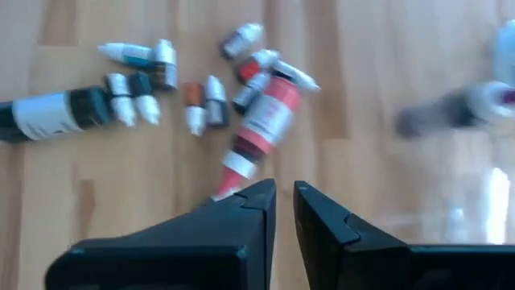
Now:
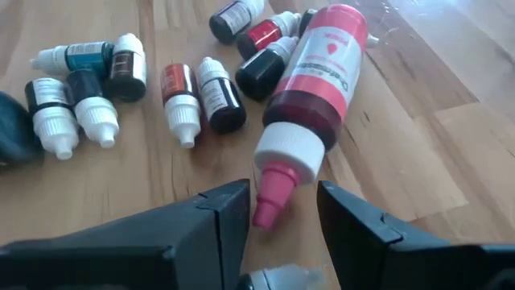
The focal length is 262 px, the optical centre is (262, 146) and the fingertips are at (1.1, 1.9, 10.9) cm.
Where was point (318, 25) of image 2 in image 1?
[269, 93]
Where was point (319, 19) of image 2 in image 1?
[271, 89]
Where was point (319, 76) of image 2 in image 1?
[258, 133]
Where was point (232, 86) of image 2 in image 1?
[223, 106]
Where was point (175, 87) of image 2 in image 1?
[192, 101]
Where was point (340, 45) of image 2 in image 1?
[278, 114]
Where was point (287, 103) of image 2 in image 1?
[239, 144]
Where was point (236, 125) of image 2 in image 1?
[222, 127]
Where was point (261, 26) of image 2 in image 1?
[248, 65]
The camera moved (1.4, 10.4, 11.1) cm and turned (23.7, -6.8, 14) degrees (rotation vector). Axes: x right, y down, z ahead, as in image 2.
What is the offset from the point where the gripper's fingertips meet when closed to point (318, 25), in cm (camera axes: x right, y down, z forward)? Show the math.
Same point in image 1: (269, 93)
Lens distortion: small
Corrected for the turn = (269, 93) rotated by (-23.7, 6.8, -14) degrees = (301, 198)
Shift in y = 198 - 25 = 173 px
Pixels from centre = 198 - 146 = 52 px
Depth = (focal length * move down - pixels from centre * move ahead) / shift = (262 * 10.4 - 52 * 11.1) / 173 = (2724.8 - 577.2) / 173 = 2147.6 / 173 = 12.4 cm
Right of the camera = (x - centre x) * depth / focal length = (318 - 262) * 12.4 / 262 = 2.7 cm
Down from the camera = (y - centre y) * depth / focal length = (25 - 146) * 12.4 / 262 = -5.7 cm
Offset = (right, down, depth) - fingertips = (2.7, -5.7, 12.4) - (1.1, 1.9, 10.9) = (1.6, -7.6, 1.5) cm
Would closing now pinch that exact spot? no
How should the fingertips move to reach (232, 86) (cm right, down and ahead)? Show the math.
Same point in image 1: (223, 106)
Lens distortion: small
Corrected for the turn = (223, 106) rotated by (-23.7, 6.8, -14) degrees = (259, 222)
Shift in y = 222 - 86 = 136 px
Pixels from centre = 222 - 146 = 76 px
Depth = (focal length * move down - pixels from centre * move ahead) / shift = (262 * 10.4 - 76 * 11.1) / 136 = (2724.8 - 843.6) / 136 = 1881.2 / 136 = 13.8 cm
Right of the camera = (x - centre x) * depth / focal length = (232 - 262) * 13.8 / 262 = -1.6 cm
Down from the camera = (y - centre y) * depth / focal length = (86 - 146) * 13.8 / 262 = -3.2 cm
Offset = (right, down, depth) - fingertips = (-1.6, -3.2, 13.8) - (1.1, 1.9, 10.9) = (-2.7, -5.1, 2.9) cm
Would closing now pinch that exact spot? no
